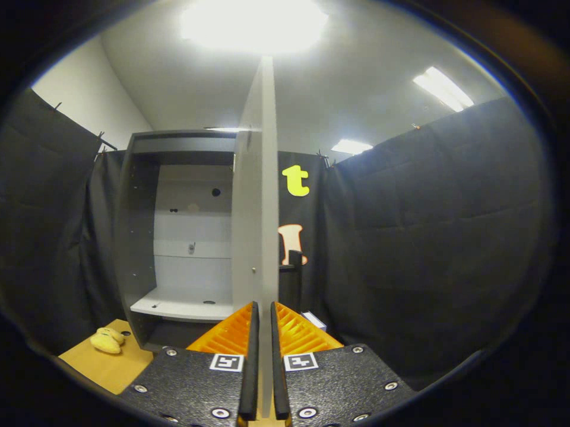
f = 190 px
What's the camera depth reading for the bottom shelf near (179, 305)? No need to be exact.
=> about 50 cm
Estimate the camera's range to the spot at pixel (158, 274). No need to be exact.
=> about 64 cm
Need depth of the spot at pixel (309, 208) from the camera. No need to be exact.
=> about 136 cm
Please tell me whether the spot at pixel (230, 252) or the spot at pixel (367, 295) is farther from the camera.
=> the spot at pixel (367, 295)
Find the real distance, not the image one, between the spot at pixel (291, 240) and the bottom shelf near (179, 305). No need to be exact.
=> about 87 cm
The spot at pixel (108, 169) and the spot at pixel (267, 265): which is further from the camera?
=> the spot at pixel (108, 169)
